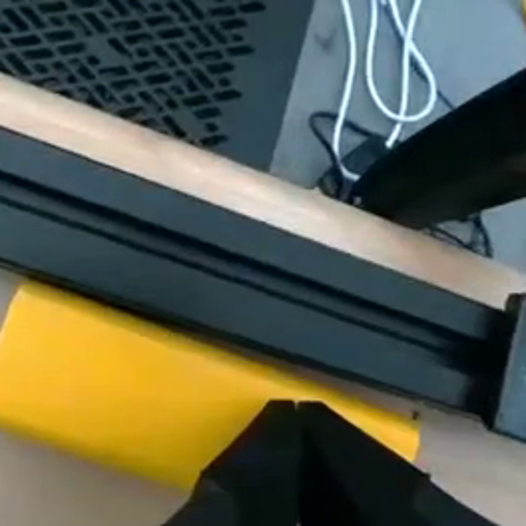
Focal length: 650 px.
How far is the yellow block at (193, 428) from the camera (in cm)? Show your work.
Real span ~ 2.4 cm
Endpoints: (174, 486), (221, 348)
Span in the image = sqrt((221 - 174)**2 + (486 - 348)**2) = 146 px
Depth = focal length * real span / span in the image = 650 * 2.4 / 146 = 10.7 cm
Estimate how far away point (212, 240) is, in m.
0.105
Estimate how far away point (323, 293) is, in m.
0.113
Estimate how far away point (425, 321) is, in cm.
11.4
